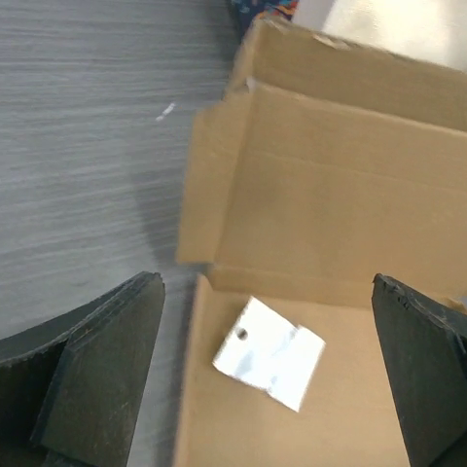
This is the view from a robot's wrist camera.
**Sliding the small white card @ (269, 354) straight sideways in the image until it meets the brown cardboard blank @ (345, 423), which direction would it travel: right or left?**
right

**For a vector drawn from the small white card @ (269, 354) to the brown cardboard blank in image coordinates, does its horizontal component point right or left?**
right

